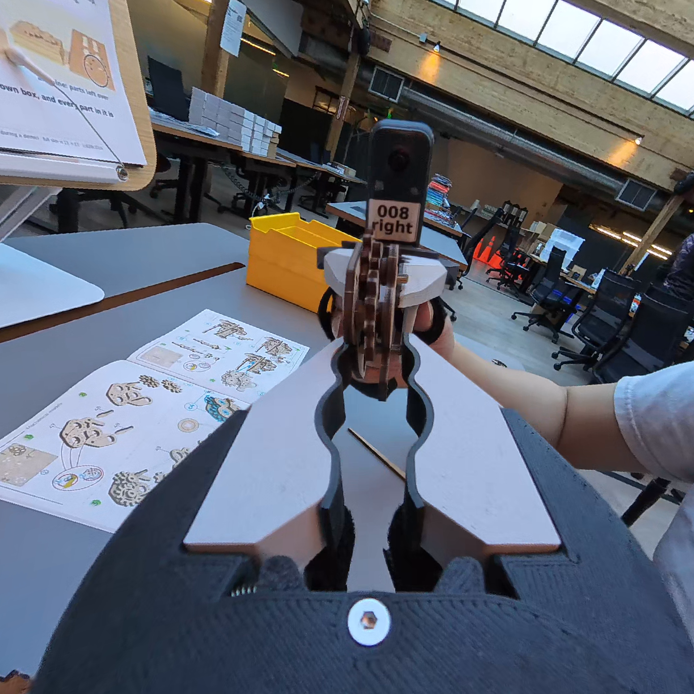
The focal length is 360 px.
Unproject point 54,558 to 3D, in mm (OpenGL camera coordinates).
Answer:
(-153, -113, -200)

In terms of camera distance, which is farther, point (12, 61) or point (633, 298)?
point (633, 298)

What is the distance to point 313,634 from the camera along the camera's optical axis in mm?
47

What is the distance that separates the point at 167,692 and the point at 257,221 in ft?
1.973

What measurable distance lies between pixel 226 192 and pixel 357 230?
3.587m

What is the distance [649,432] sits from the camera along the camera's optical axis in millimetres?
321

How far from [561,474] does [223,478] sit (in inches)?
2.82

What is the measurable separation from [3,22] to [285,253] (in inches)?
12.79

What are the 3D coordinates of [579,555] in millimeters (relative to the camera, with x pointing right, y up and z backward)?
(40, -36, -56)

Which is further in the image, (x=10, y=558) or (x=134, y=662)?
(x=10, y=558)

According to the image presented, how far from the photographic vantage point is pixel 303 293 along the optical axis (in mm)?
595

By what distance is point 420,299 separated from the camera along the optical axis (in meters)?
0.168

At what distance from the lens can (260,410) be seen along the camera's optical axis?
97 mm

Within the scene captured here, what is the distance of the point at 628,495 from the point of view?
71.33 inches

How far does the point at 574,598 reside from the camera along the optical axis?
0.165 feet

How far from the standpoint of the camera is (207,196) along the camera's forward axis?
4.201 m

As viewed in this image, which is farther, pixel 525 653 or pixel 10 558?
pixel 10 558

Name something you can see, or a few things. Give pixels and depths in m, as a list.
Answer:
- sheet stand (34, 48): 0.315 m
- grey table (91, 272): 0.482 m
- open instruction booklet (127, 411): 0.297 m
- thin wooden stick (376, 453): 0.347 m
